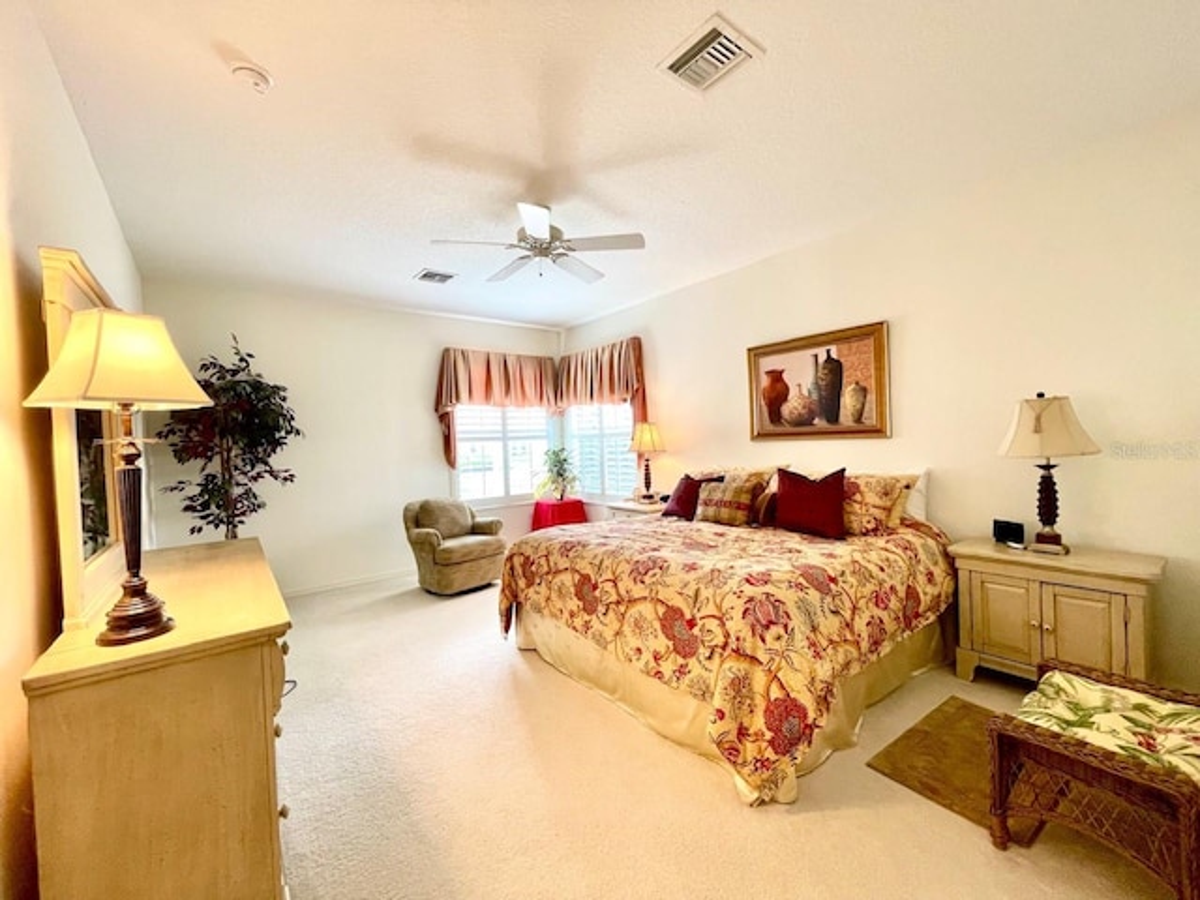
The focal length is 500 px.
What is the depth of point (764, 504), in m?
3.48
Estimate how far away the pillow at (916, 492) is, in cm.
318.2
